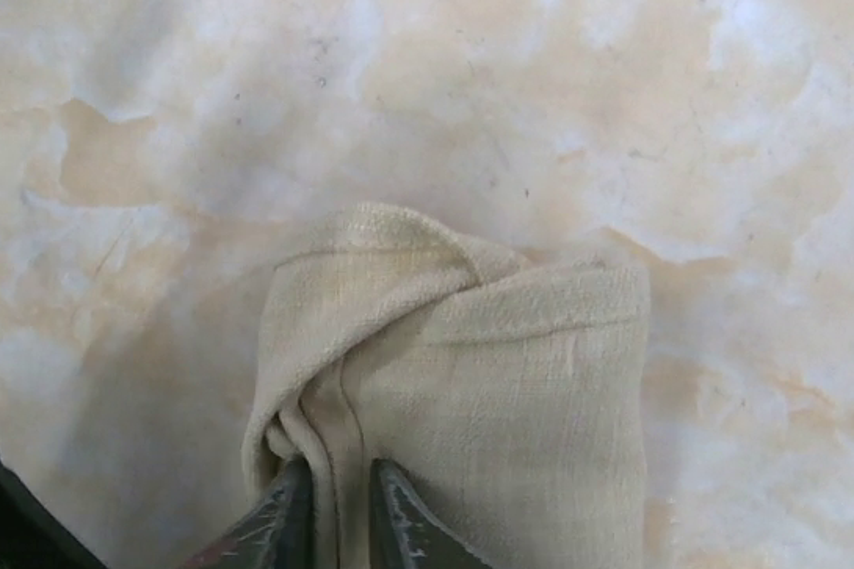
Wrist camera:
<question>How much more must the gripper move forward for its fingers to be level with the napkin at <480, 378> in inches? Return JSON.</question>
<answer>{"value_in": 0.6}</answer>
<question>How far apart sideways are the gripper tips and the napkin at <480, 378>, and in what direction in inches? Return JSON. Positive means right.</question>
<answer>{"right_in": 1.2}</answer>
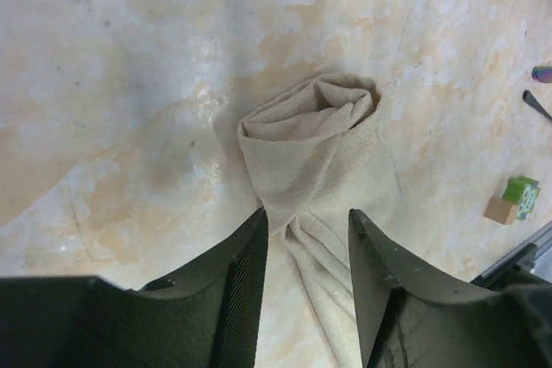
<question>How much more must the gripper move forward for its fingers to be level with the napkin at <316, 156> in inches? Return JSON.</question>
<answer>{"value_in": 1.3}</answer>
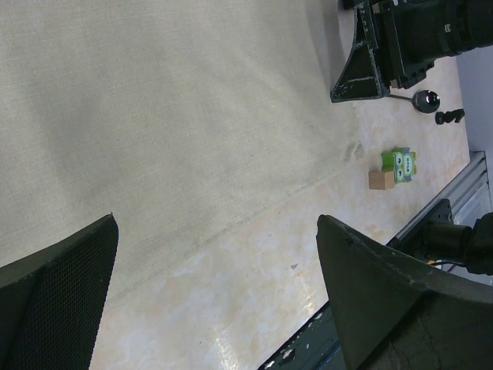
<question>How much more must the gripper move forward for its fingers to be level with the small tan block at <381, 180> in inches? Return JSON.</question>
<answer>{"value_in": 9.2}</answer>
